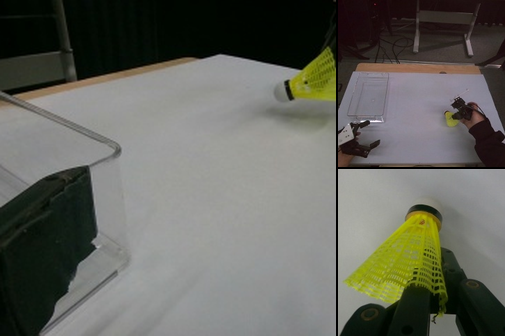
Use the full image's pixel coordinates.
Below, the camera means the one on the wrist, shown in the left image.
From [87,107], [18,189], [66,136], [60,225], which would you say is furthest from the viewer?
[87,107]

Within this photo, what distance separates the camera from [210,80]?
1.759ft

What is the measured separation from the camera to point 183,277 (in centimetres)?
18.3

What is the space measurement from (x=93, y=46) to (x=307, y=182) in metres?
1.125

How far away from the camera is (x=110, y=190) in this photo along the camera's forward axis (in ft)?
0.522

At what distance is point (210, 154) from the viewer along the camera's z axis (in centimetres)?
30.9

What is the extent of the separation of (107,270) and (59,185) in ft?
0.396

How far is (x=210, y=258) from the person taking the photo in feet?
0.640

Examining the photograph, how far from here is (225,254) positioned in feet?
0.648

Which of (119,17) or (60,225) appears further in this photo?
(119,17)

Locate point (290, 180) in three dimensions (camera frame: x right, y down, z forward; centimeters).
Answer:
(11.3, 1.1, 26.8)

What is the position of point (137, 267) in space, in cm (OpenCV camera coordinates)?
(-1.8, 6.2, 19.2)

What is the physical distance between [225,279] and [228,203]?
7.3 centimetres

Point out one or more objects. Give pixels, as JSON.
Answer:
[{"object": "clear tray", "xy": [24, 140]}]

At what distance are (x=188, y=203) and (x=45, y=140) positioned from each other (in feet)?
0.361

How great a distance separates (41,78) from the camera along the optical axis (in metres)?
1.052

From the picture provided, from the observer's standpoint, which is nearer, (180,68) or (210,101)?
(210,101)

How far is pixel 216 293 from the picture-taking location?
0.173 m
